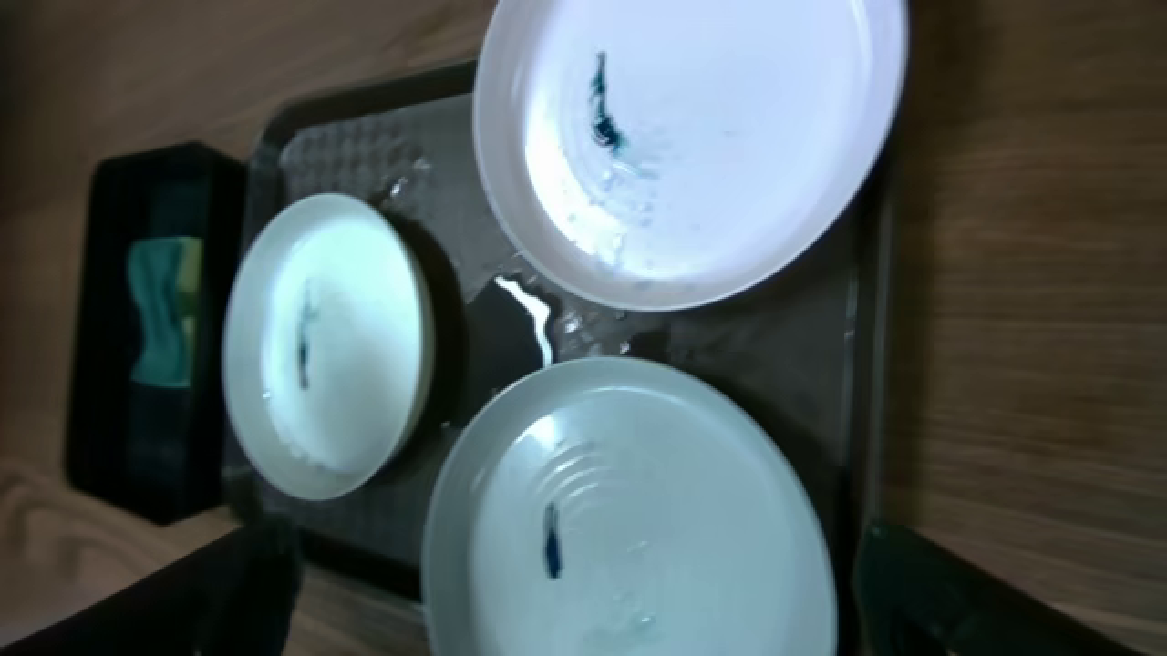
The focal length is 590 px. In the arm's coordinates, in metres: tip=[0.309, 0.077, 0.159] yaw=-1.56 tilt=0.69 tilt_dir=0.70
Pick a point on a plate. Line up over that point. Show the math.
Plate: at (626, 534)
Where the gripper would land: (761, 446)
Gap right in the picture ≈ -0.061 m
Gap up in the picture ≈ -0.043 m
Picture right, in the arm's axes = (cos(yaw), sin(yaw)) = (cos(-1.56), sin(-1.56)) = (0.011, -1.000)
Picture up, in the arm's axes = (-sin(yaw), cos(yaw)) = (1.000, 0.011)
Move = gap right * picture right + gap up * picture up = -0.061 * (0.011, -1.000) + (-0.043) * (1.000, 0.011) = (-0.044, 0.061) m
Goal = tip + move = (0.309, 0.077) + (-0.044, 0.061) = (0.265, 0.138) m
Length of the move = sqrt((-0.044)^2 + 0.061^2) = 0.075 m
Lined up already (within 0.02 m)? 0.075 >= 0.02, so no
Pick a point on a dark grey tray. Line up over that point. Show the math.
Dark grey tray: at (371, 143)
Where the gripper would land: (761, 446)
Gap right in the picture ≈ -0.240 m
Gap up in the picture ≈ 0.172 m
Picture right, in the arm's axes = (cos(yaw), sin(yaw)) = (cos(-1.56), sin(-1.56)) = (0.011, -1.000)
Picture up, in the arm's axes = (-sin(yaw), cos(yaw)) = (1.000, 0.011)
Move = gap right * picture right + gap up * picture up = -0.240 * (0.011, -1.000) + 0.172 * (1.000, 0.011) = (0.169, 0.242) m
Goal = tip + move = (0.309, 0.077) + (0.169, 0.242) = (0.478, 0.319) m
Length of the move = sqrt(0.169^2 + 0.242^2) = 0.295 m
Lined up already (within 0.02 m)? 0.295 >= 0.02, so no
